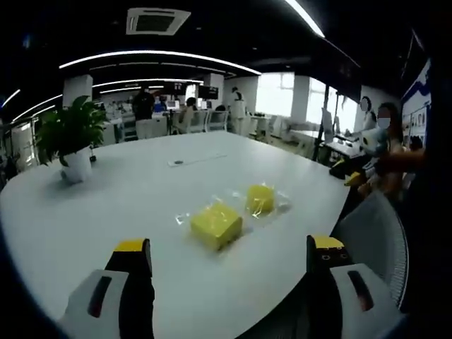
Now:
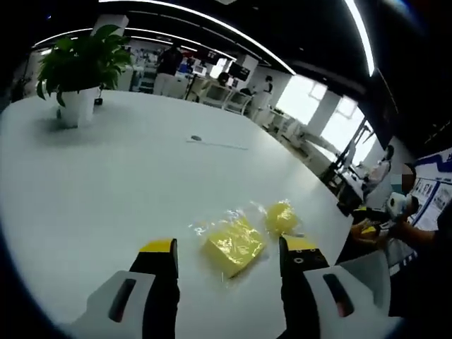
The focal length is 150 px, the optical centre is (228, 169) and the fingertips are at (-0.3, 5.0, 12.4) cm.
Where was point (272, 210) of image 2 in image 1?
[250, 192]
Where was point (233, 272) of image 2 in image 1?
[219, 245]
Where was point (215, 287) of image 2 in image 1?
[206, 259]
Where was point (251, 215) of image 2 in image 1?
[230, 200]
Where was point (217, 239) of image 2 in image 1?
[198, 221]
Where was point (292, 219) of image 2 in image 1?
[268, 193]
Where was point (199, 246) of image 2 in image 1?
[187, 232]
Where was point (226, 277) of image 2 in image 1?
[214, 250]
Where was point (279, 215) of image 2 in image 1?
[255, 194]
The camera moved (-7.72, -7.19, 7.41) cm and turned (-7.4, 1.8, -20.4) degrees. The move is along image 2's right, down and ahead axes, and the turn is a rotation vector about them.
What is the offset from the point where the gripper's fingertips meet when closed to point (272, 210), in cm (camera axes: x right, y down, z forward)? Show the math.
Same point in image 1: (250, 192)
Lens distortion: too large to triangulate
Estimated depth ≈ 31.9 cm
Right of the camera ≈ 10.1 cm
Down from the camera ≈ 9.4 cm
Offset = (right, down, depth) − fingertips = (10.1, 9.4, 31.9) − (-0.3, 5.0, 12.4) = (10.4, 4.4, 19.5) cm
If I closed now, would that point be between the fingertips? no
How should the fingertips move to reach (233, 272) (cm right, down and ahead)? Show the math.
Same point in image 1: (219, 245)
Lens distortion: too large to triangulate
Estimated depth ≈ 18.4 cm
Right of the camera ≈ 0.7 cm
Down from the camera ≈ 15.4 cm
Offset = (right, down, depth) − fingertips = (0.7, 15.4, 18.4) − (-0.3, 5.0, 12.4) = (1.0, 10.4, 6.0) cm
If I closed now, would that point be between the fingertips? no
